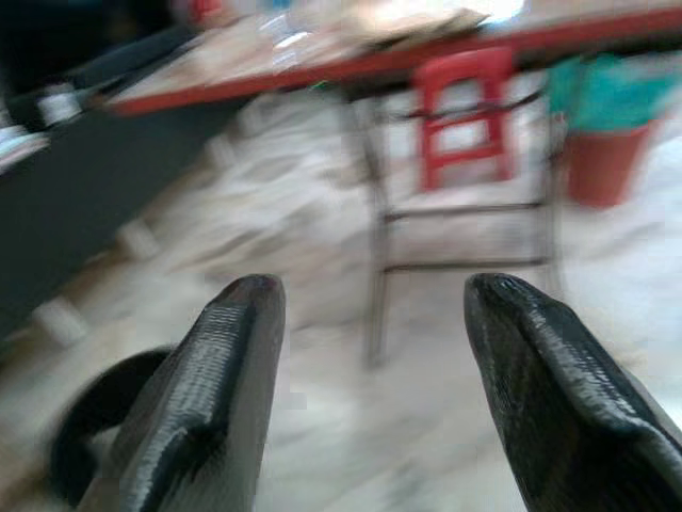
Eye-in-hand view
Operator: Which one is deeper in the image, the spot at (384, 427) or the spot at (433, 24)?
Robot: the spot at (384, 427)
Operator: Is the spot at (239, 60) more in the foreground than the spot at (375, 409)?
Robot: yes
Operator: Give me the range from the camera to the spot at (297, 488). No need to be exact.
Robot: about 0.83 m
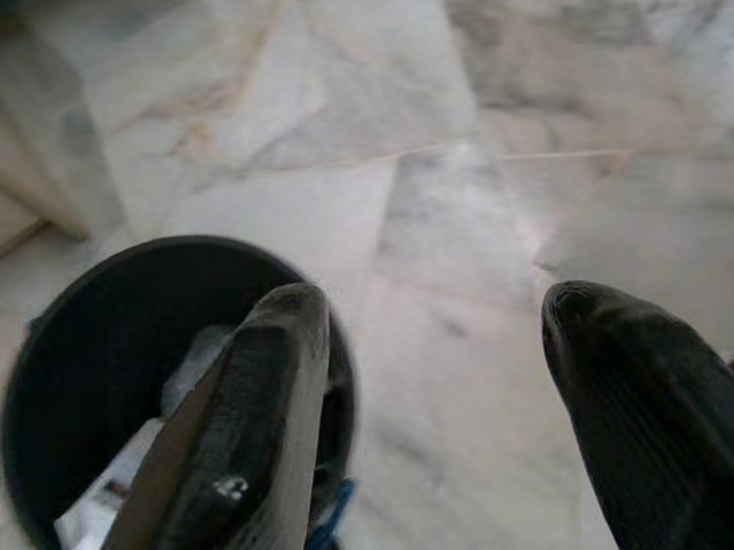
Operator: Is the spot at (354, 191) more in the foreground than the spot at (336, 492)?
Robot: no
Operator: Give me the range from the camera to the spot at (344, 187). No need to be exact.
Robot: about 0.80 m
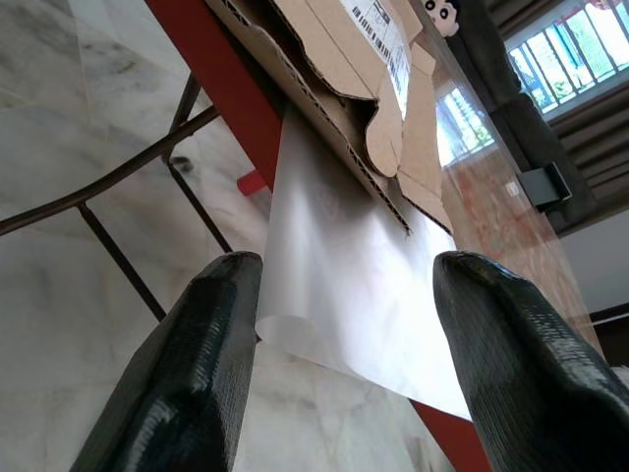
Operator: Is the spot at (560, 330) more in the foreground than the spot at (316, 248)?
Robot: yes
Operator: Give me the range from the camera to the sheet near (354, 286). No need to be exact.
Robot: about 0.12 m
